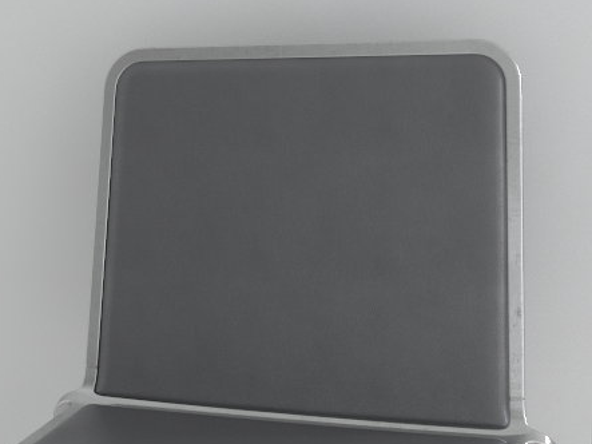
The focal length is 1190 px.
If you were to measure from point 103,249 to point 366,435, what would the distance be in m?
0.34

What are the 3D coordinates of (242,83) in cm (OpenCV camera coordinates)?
(-5, -14, 119)

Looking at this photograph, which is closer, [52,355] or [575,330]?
[575,330]

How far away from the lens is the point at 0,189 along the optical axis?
1433mm

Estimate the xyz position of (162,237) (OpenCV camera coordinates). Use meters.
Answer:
(-0.14, 0.02, 1.22)

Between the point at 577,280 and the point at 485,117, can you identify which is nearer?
the point at 485,117

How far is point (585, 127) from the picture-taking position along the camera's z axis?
124 cm

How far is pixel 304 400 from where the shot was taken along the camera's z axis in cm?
118

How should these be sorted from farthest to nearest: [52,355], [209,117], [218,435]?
[52,355] → [209,117] → [218,435]

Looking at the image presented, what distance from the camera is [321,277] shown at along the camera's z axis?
46.2 inches

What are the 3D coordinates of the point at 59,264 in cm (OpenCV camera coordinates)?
(-29, 5, 144)

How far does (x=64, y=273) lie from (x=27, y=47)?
276 millimetres

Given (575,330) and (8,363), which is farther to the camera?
(8,363)

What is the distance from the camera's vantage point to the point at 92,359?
49.0 inches

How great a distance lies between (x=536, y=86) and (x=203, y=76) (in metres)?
0.34

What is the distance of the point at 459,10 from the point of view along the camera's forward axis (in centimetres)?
125

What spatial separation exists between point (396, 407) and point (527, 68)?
14.6 inches

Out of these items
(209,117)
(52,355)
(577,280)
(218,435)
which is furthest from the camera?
(52,355)

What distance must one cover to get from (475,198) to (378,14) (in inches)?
9.8

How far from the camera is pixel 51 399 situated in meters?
1.49

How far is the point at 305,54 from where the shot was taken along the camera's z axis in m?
1.18

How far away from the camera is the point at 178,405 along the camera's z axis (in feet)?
3.97

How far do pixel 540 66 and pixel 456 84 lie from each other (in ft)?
0.46
